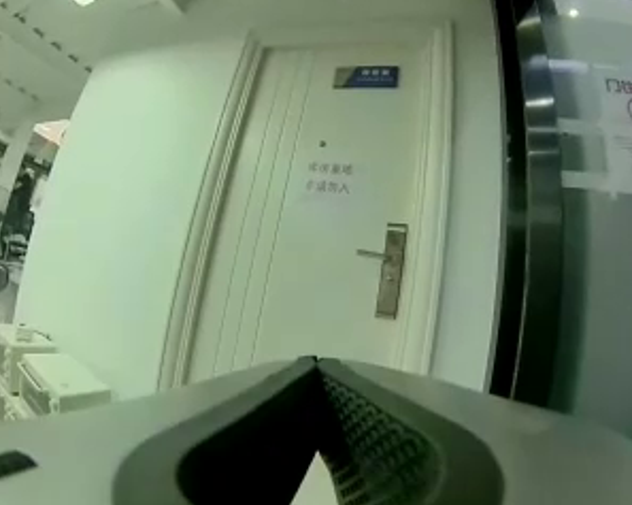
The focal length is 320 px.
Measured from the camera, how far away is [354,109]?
4.307ft

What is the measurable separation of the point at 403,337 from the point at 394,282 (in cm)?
19.5

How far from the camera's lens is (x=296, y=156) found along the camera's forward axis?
1.33 m

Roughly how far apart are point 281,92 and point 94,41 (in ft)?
7.76

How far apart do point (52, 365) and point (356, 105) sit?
5.916 ft

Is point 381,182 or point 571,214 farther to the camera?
point 381,182

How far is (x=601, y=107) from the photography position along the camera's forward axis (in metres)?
0.84

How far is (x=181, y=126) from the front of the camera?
4.850ft

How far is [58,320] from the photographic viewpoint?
145.1 cm

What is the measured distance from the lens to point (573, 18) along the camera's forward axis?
923 mm

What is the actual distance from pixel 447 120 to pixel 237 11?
1.49 meters

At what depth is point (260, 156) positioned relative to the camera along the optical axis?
1.38 m

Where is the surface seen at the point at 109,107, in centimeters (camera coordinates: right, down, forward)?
(-130.7, -87.3, 168.8)

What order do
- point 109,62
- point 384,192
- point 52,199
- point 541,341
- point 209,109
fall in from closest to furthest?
point 541,341 < point 384,192 < point 209,109 < point 52,199 < point 109,62

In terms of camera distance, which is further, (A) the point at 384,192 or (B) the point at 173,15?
(B) the point at 173,15

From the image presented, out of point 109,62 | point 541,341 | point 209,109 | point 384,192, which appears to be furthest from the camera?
point 109,62

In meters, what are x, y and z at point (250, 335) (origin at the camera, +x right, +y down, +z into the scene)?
(-0.252, 0.322, 1.227)

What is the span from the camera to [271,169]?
134.9 cm

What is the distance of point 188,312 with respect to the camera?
4.227 ft

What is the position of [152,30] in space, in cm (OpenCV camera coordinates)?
(-116.5, -151.2, 178.6)

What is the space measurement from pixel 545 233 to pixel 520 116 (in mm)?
490

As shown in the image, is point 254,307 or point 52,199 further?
point 52,199
